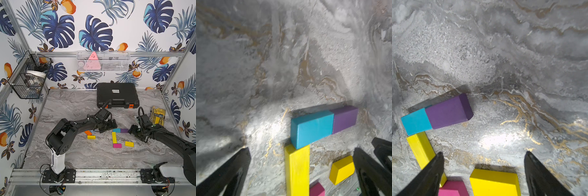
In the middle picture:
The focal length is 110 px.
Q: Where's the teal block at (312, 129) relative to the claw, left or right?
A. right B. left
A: A. right
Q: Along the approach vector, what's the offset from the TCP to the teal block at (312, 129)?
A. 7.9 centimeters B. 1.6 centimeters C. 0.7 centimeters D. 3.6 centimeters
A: D. 3.6 centimeters
